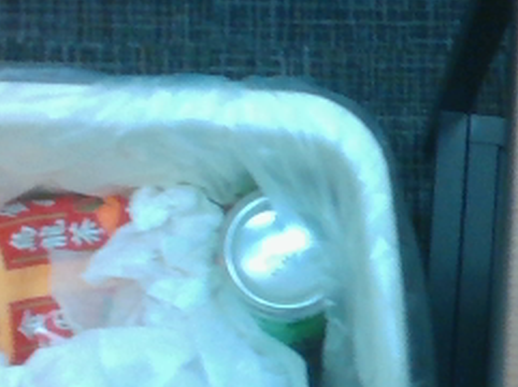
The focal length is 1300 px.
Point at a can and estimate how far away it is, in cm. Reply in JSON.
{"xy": [3, 308], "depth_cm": 54.7}
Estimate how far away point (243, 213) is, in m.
0.568
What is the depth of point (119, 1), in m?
0.834
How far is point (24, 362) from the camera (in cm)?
54.9
